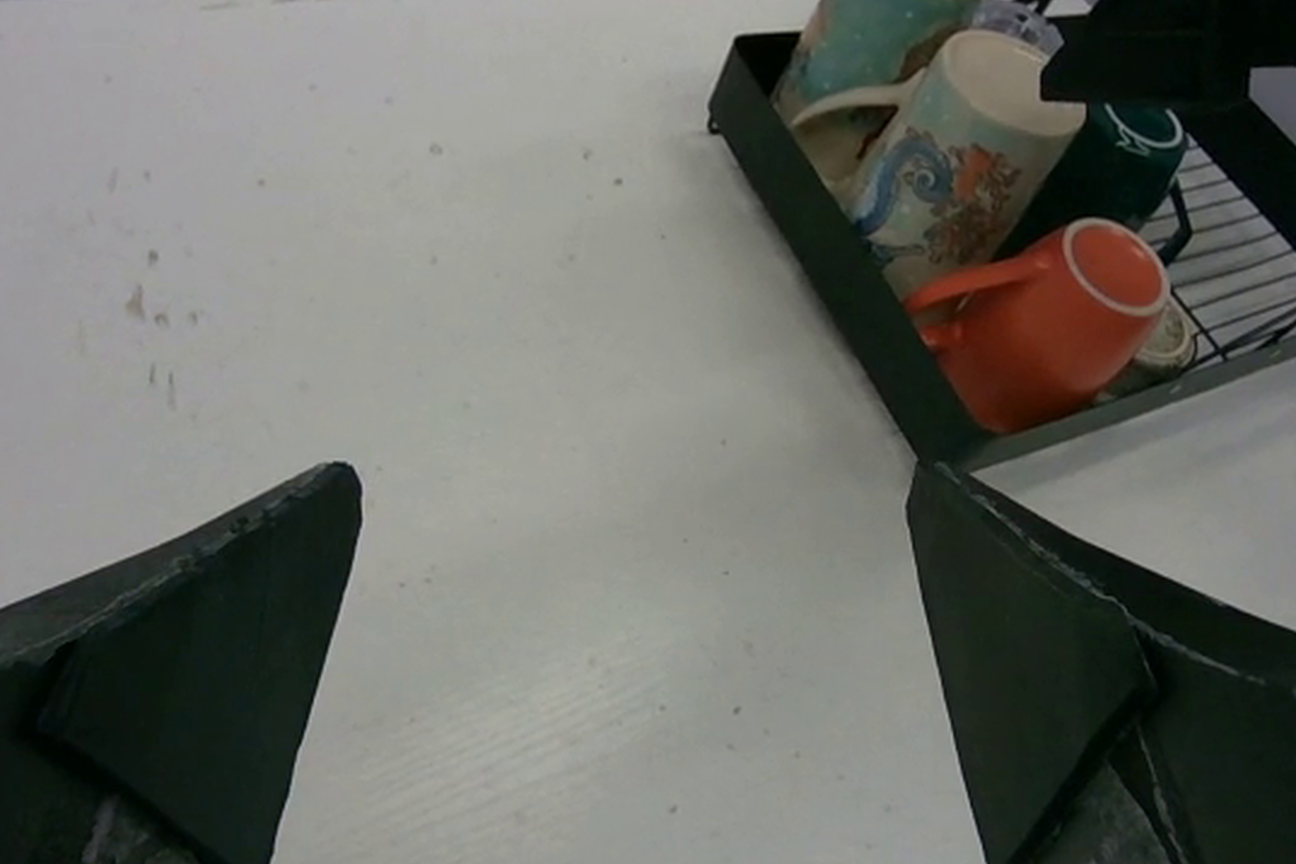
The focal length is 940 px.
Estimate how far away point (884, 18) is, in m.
0.48
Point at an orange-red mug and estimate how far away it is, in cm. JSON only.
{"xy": [1055, 317], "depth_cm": 44.4}
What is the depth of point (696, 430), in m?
0.48
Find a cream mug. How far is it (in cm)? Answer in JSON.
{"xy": [968, 146], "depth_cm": 43.0}
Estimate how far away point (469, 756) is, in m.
0.37
